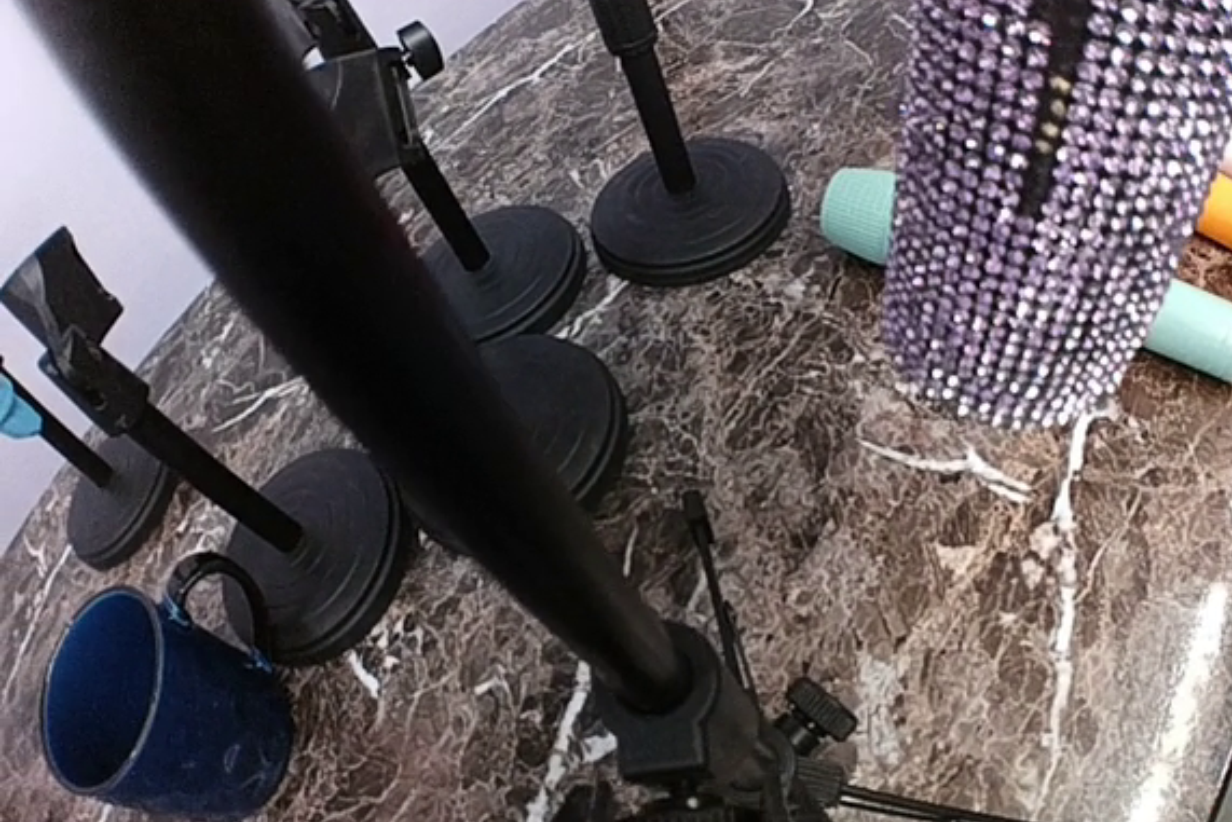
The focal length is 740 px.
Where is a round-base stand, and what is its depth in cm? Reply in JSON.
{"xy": [659, 238], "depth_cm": 36.3}
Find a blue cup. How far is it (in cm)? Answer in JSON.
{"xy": [165, 719], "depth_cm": 20.5}
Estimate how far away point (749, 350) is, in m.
0.331
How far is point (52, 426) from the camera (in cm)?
34.3
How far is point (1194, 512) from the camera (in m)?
0.232
